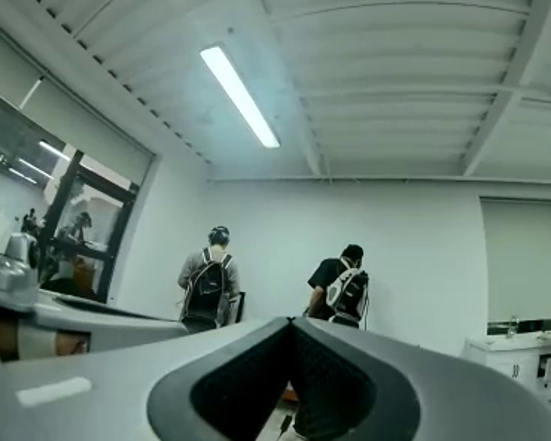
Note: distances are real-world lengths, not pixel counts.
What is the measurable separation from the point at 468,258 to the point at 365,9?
257.2cm

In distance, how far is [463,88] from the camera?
128.8 cm

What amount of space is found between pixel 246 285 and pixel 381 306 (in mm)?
1679

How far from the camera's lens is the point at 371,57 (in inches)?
52.89

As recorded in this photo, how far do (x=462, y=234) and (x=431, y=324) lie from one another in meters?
1.067

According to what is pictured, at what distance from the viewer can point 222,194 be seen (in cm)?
355.9

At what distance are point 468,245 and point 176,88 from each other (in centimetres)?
362.5

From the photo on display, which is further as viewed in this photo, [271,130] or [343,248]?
[343,248]

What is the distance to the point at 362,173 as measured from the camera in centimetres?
263.2

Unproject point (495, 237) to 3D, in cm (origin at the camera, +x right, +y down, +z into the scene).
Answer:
(258.6, 24.2, 198.6)

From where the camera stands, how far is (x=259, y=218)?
3155mm

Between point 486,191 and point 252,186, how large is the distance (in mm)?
3195

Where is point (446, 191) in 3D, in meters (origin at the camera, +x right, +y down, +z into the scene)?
(2.067, -0.335, 2.299)

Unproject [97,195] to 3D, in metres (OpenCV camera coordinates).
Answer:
(-2.175, -0.273, 2.379)

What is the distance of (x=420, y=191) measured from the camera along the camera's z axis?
7.973ft

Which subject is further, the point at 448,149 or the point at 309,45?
the point at 448,149

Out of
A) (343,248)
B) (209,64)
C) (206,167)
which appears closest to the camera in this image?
(209,64)

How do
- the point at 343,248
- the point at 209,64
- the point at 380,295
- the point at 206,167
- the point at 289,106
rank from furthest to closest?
1. the point at 206,167
2. the point at 343,248
3. the point at 380,295
4. the point at 289,106
5. the point at 209,64

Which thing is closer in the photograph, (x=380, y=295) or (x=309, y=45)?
(x=309, y=45)

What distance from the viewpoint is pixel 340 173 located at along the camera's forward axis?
2762mm

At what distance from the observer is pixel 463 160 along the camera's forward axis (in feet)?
6.557

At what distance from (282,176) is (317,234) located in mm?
954

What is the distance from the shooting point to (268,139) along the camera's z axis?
205.7 centimetres
